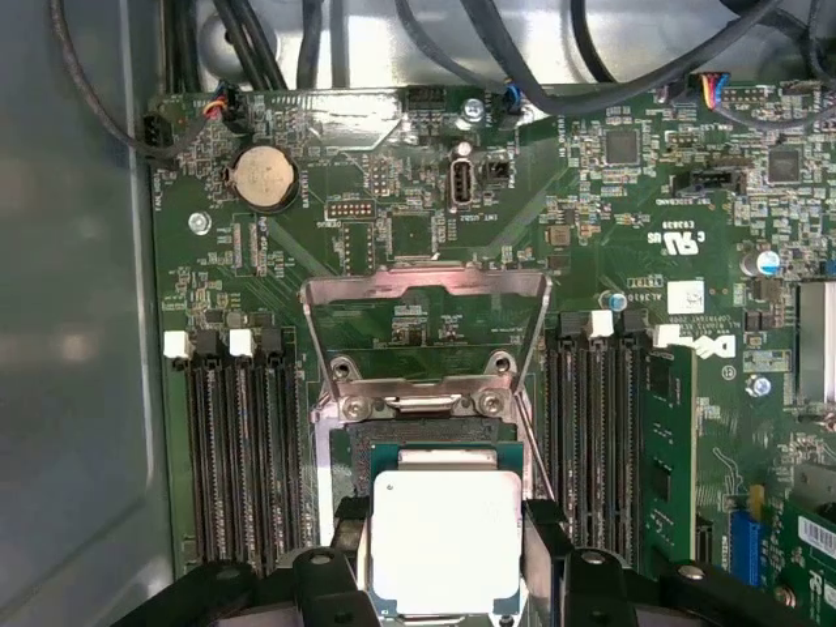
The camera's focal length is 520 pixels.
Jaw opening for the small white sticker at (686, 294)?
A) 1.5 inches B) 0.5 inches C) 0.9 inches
B
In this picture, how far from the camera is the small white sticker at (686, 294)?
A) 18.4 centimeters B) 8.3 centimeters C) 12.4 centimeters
A
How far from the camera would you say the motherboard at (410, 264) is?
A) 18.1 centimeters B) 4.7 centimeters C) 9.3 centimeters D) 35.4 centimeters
A
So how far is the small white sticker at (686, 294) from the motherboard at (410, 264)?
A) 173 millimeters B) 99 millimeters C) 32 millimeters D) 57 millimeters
B
